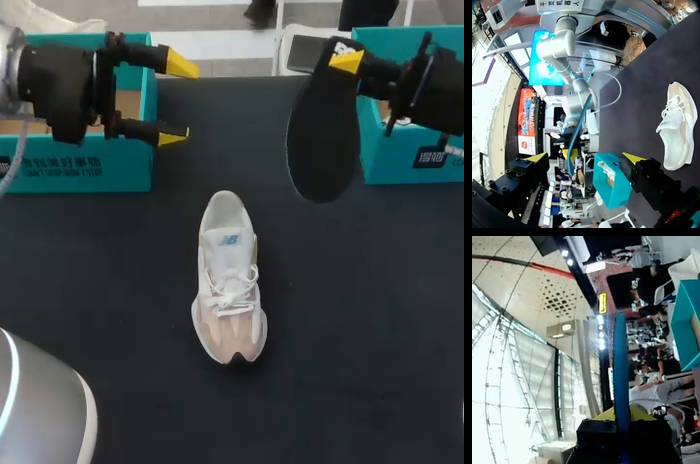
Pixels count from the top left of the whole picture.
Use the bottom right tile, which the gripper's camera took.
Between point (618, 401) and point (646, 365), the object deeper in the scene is point (646, 365).
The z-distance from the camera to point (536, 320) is 6.64 metres.
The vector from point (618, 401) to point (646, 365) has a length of 3.21 metres.
